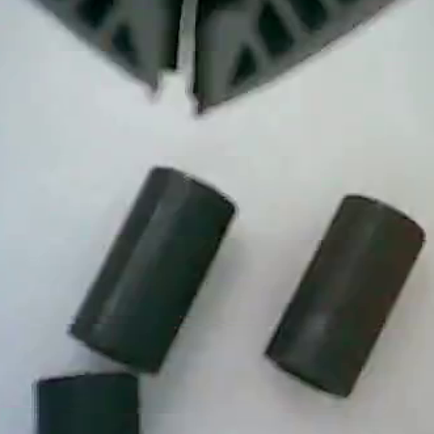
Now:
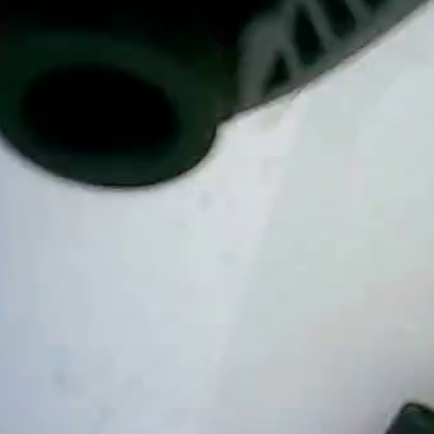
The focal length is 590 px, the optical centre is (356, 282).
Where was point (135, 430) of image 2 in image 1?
out of view
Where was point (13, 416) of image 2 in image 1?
out of view
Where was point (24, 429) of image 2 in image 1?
out of view
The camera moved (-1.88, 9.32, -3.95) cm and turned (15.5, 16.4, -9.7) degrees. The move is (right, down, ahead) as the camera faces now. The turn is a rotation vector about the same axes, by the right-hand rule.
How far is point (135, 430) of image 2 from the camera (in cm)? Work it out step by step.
Same point in image 1: out of view, so can't triangulate
Depth by eye: about 25.9 cm
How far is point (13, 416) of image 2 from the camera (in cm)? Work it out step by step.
Same point in image 1: out of view, so can't triangulate
Depth by eye: about 24.8 cm
